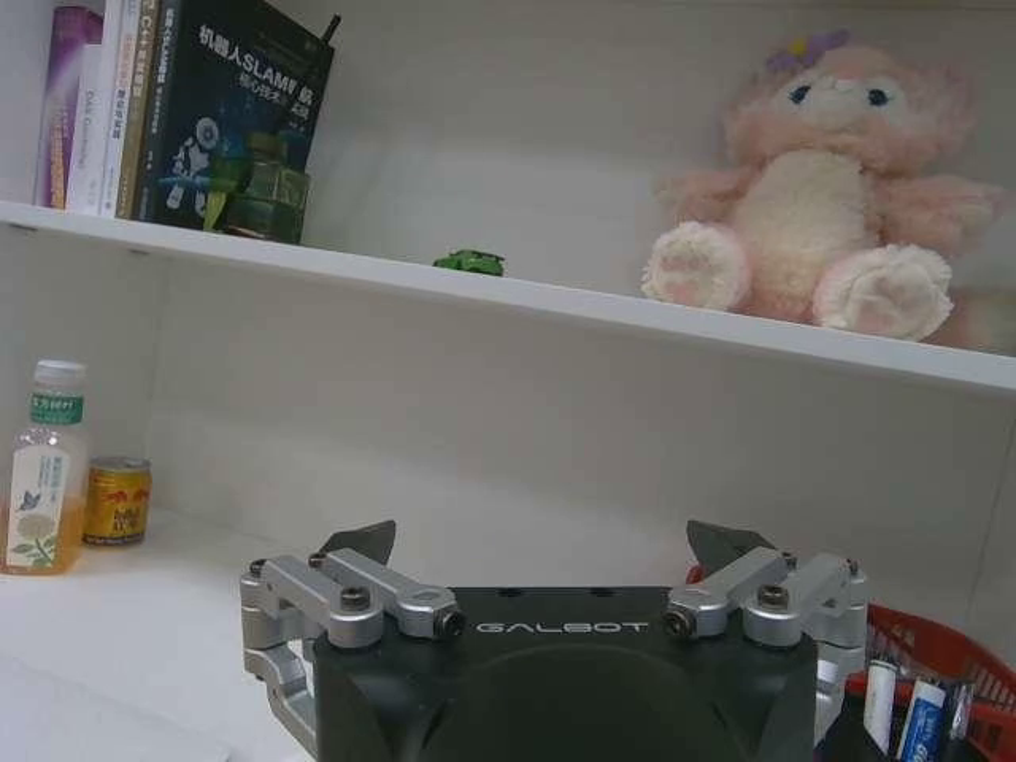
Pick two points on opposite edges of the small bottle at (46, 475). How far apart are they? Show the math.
Real size ≈ 20.3 cm
Endpoints: (36, 573), (58, 360)
Size in pixels = √((58 − 36)² + (573 − 360)²) = 214 px
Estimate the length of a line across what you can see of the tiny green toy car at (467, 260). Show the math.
Real size ≈ 4.8 cm
Endpoints: (446, 257), (502, 265)
Size in pixels = √((502 − 446)² + (265 − 257)²) = 57 px
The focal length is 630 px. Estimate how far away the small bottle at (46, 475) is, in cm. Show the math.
Depth = focal length × real size / size in pixels = 630 × 20.3 / 214 = 59.8 cm
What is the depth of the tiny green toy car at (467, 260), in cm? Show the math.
Depth = focal length × real size / size in pixels = 630 × 4.8 / 57 = 53.1 cm
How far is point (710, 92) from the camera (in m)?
0.616
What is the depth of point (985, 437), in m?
0.566
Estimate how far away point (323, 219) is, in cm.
74.2
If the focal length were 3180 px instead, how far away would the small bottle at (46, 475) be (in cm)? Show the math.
Depth = focal length × real size / size in pixels = 3180 × 20.3 / 214 = 301.7 cm
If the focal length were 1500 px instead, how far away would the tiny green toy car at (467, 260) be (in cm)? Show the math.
Depth = focal length × real size / size in pixels = 1500 × 4.8 / 57 = 126.3 cm
